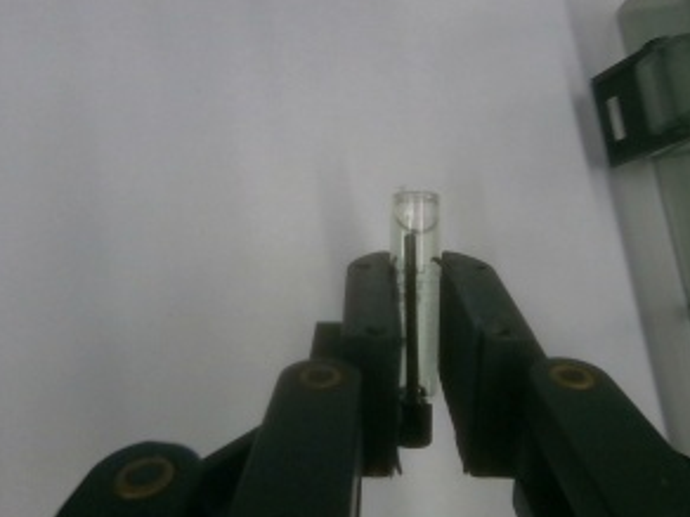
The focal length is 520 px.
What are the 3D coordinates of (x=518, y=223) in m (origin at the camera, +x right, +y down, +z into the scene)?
(0.051, -0.010, 0.147)

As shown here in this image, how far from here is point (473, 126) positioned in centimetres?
15.1

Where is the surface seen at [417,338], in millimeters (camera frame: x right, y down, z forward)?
(13, 14, 91)

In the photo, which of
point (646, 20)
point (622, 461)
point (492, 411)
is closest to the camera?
point (622, 461)

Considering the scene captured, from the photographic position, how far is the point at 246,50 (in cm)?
15.2

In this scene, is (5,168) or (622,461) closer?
(622,461)

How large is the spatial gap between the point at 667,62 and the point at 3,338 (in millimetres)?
186

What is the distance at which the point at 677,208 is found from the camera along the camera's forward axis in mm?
140

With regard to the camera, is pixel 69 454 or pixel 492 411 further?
pixel 69 454

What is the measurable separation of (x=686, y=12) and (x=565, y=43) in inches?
1.53

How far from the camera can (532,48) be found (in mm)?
154

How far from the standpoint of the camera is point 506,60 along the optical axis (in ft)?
0.503

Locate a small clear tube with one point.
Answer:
(417, 241)

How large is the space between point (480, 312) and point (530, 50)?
0.362 feet

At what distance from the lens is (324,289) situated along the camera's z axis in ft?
0.472

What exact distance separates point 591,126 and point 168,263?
13.0cm

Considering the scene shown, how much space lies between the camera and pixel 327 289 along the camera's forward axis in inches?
5.67

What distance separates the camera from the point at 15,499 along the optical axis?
5.38 inches
